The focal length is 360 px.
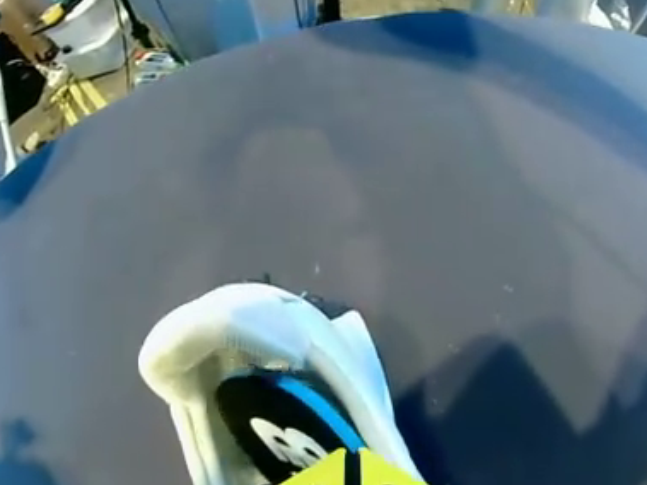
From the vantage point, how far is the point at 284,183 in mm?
239

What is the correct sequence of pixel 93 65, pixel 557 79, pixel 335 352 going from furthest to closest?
pixel 93 65 > pixel 557 79 > pixel 335 352

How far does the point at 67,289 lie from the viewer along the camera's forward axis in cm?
23.2

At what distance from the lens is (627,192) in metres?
0.217

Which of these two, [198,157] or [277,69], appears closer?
[198,157]

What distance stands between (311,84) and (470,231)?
0.167m

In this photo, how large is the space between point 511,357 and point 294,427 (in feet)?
0.467

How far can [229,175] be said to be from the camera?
24.7cm

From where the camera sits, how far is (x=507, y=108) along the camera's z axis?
0.251m

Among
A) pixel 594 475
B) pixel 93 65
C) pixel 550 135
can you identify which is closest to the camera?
pixel 594 475

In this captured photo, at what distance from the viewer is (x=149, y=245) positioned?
0.234 meters

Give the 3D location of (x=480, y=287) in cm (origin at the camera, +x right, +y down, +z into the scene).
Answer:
(9.4, 2.5, 20.1)

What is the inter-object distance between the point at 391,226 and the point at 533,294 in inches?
3.91

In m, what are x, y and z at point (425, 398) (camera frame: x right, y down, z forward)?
(0.057, 0.085, 0.181)

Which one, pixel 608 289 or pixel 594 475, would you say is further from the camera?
pixel 608 289

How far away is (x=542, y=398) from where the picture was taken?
172 mm

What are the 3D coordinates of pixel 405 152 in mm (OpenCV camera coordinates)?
(55, -63, 239)

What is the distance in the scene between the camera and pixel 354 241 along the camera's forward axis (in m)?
0.219

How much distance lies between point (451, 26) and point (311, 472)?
37.0 centimetres

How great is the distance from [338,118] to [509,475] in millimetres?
263

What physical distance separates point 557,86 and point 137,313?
15.30 inches

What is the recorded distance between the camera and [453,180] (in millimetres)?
229
